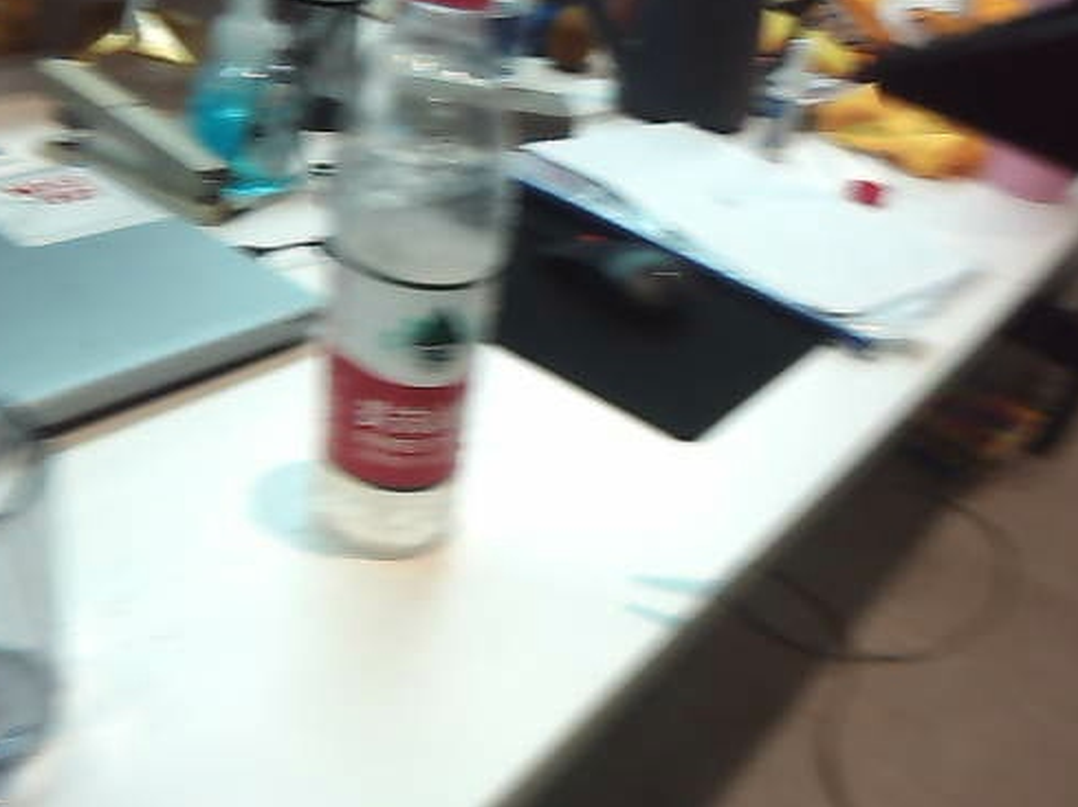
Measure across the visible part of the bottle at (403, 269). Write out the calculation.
Real size ≈ 6.1 cm
Edges: (331, 264), (499, 276)
Size in the image = √((499 - 331)² + (276 - 264)²) = 168 px
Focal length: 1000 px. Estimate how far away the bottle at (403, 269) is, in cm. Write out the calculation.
Depth = focal length · real size / size in the image = 1000 · 6.1 / 168 = 36.3 cm
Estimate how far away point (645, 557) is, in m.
0.445
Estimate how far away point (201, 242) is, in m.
0.576
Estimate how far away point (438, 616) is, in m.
0.396
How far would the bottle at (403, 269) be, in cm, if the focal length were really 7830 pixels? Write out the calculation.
Depth = focal length · real size / size in the image = 7830 · 6.1 / 168 = 284.3 cm
